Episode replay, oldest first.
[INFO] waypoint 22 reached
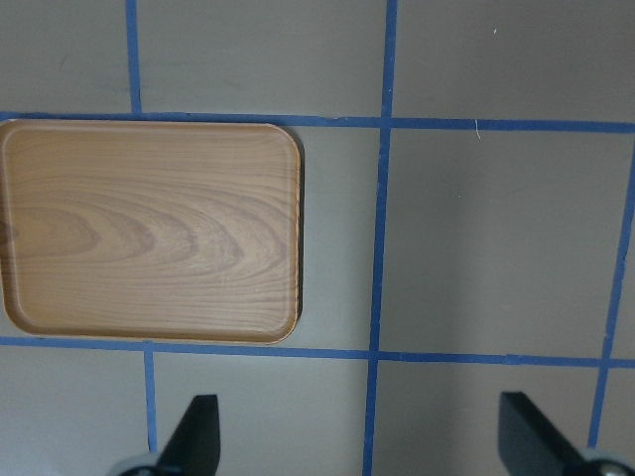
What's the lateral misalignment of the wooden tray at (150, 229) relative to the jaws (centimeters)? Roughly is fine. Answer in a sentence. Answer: I'd say 19cm left.
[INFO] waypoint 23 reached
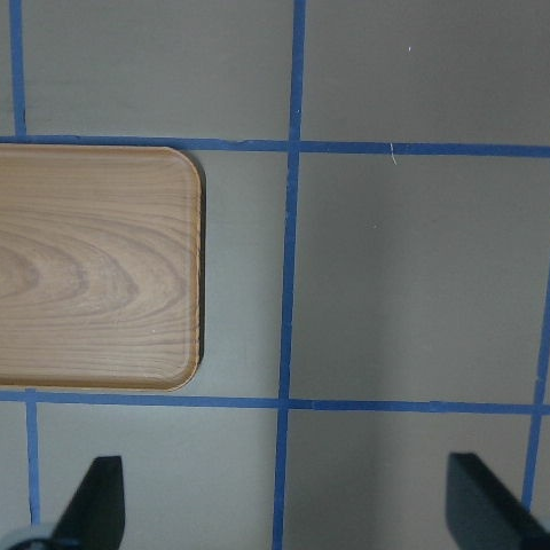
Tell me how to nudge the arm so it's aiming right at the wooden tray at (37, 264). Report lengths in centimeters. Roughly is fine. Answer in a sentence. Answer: Shift 20cm left and 3cm up.
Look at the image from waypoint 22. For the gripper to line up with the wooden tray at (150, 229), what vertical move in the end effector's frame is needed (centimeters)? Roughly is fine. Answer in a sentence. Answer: Move 3cm up.
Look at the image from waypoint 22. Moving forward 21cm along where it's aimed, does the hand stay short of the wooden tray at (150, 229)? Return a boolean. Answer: True
